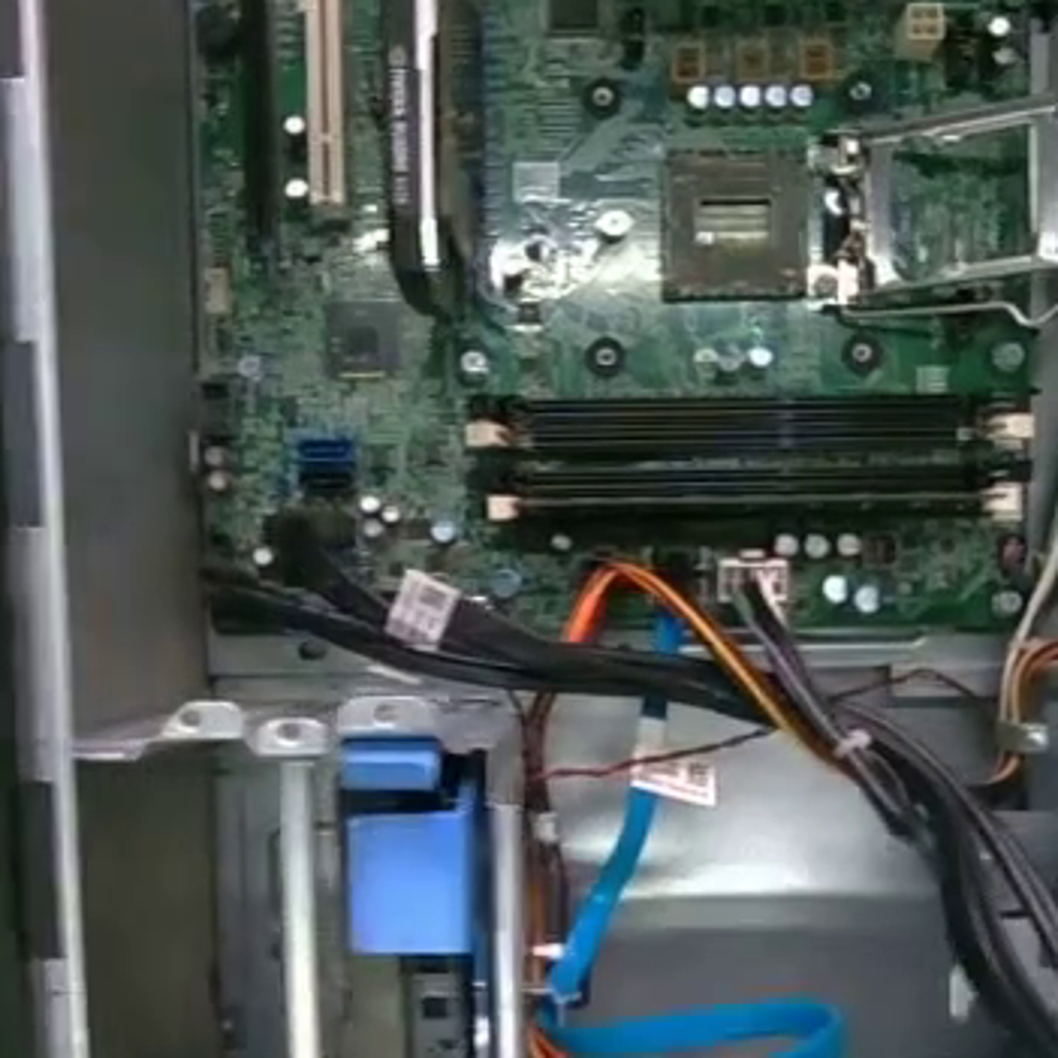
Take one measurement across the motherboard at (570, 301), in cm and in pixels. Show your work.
Actual span: about 24.7 cm
Opposite edges: (203, 301), (1041, 301)
Span in pixels = 1041 - 203 = 838 px
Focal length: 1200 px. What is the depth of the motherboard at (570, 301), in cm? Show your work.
Distance from the camera = focal length * actual span / span in pixels = 1200 * 24.7 / 838 = 35.4 cm
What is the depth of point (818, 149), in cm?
35.1
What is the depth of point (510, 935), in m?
0.23
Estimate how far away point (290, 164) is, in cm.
35.0
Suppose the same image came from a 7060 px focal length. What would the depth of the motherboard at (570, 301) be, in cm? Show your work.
Distance from the camera = focal length * actual span / span in pixels = 7060 * 24.7 / 838 = 208.1 cm
